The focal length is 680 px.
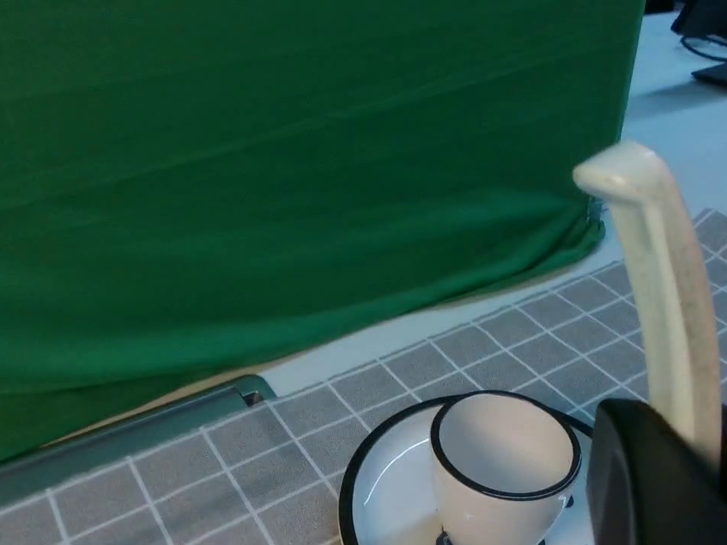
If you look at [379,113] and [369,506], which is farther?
[379,113]

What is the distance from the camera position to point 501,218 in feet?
1.976

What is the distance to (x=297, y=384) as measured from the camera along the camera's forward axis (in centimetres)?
49.8

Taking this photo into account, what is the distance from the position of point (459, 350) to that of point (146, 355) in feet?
0.763

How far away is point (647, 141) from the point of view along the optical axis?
90.4cm

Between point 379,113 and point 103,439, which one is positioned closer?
point 103,439

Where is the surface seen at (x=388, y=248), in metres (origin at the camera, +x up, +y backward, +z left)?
(0.019, -0.555, -0.020)

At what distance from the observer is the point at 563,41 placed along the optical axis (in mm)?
557

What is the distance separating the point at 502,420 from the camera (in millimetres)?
373

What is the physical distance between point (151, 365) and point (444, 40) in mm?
307

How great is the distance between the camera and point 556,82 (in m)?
0.574

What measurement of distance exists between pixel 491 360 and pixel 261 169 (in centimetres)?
22.7

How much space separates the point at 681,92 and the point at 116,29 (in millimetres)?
944

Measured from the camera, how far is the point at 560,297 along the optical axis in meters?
0.603

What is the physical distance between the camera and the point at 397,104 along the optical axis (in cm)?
49.8

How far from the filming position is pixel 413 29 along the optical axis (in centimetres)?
47.5

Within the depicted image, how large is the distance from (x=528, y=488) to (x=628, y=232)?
26.6 cm

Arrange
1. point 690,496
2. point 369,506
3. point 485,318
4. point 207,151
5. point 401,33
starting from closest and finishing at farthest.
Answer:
point 690,496 → point 369,506 → point 207,151 → point 401,33 → point 485,318

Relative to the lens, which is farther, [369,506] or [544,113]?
[544,113]

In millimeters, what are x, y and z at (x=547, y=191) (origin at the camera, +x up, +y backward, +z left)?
(75, -623, -169)

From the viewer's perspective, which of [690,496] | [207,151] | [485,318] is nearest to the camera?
[690,496]

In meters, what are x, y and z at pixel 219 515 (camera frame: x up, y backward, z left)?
(-0.143, -0.404, 0.084)

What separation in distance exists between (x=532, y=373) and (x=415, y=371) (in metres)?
0.090
